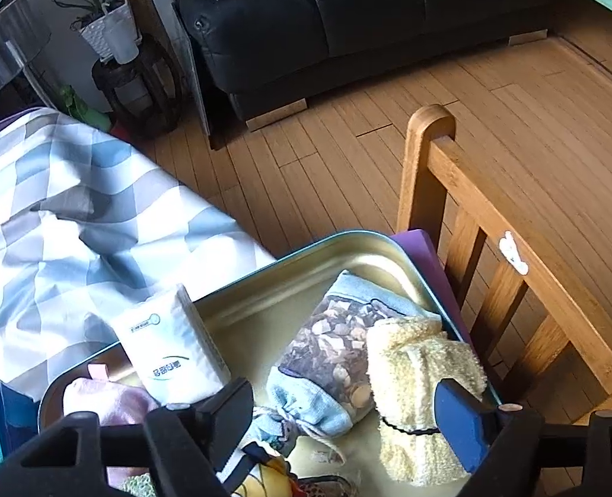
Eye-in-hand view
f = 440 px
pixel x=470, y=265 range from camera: 0.312 meters
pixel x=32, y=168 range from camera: 0.536 meters
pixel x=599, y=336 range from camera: 0.188 meters
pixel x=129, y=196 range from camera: 0.518 meters
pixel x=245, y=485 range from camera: 0.195 meters
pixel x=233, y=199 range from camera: 0.974 meters
